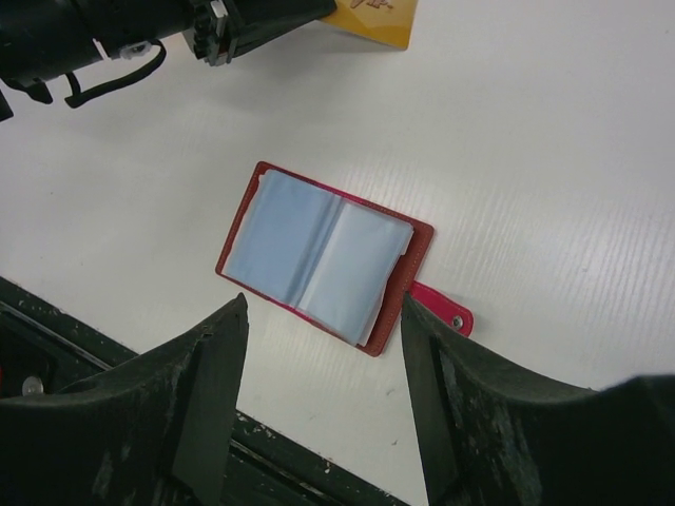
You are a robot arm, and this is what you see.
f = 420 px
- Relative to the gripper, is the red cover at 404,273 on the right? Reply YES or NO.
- YES
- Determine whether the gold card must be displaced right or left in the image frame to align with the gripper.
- Left
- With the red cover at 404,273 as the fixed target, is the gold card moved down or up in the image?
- Down
